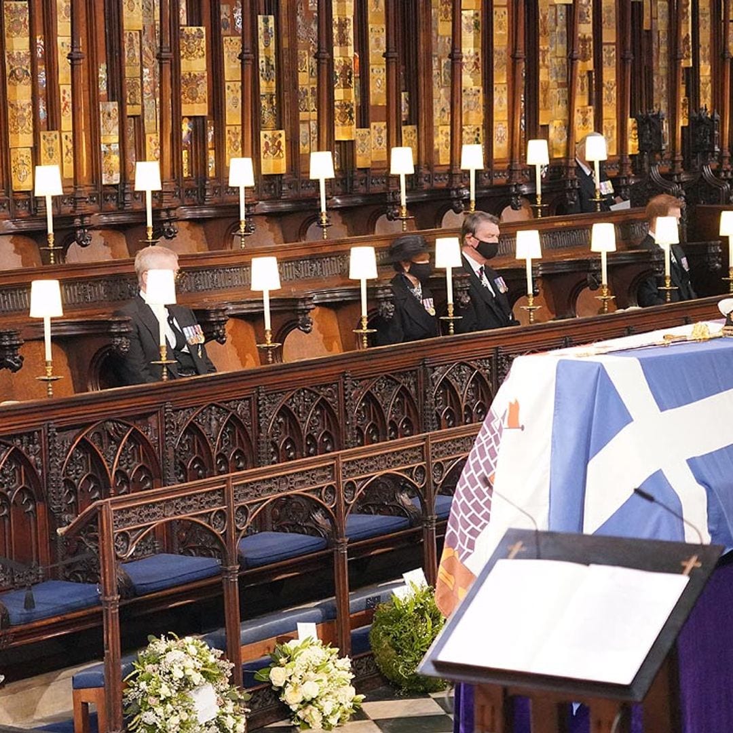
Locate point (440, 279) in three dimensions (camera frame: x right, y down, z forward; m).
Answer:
(0.42, -0.50, 16.98)

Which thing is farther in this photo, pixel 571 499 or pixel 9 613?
pixel 9 613

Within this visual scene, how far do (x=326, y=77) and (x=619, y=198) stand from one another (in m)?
3.50

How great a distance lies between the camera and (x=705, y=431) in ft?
20.3

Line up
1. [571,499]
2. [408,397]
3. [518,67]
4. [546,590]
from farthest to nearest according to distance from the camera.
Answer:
[518,67] → [408,397] → [571,499] → [546,590]

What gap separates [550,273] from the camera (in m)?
19.7

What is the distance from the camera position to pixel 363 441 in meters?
12.9

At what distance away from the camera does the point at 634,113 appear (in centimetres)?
2691

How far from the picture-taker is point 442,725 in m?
9.61

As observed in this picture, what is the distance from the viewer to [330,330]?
687 inches

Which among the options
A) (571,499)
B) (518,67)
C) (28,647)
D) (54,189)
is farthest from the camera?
(518,67)

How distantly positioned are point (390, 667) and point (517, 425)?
4.13m

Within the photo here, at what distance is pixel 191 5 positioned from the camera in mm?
19922

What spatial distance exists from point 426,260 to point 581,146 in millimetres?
5981

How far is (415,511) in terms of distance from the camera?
1190cm

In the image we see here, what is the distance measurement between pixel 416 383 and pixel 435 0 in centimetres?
956

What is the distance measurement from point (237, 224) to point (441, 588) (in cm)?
1326

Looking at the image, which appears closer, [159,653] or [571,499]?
[571,499]

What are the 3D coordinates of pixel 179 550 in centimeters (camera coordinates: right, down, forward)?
(-71, 70, 1133)

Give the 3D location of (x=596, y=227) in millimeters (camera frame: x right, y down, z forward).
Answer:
(1336, -811, 17252)

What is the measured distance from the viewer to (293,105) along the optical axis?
20.9 metres

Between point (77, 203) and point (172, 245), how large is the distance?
5.26ft
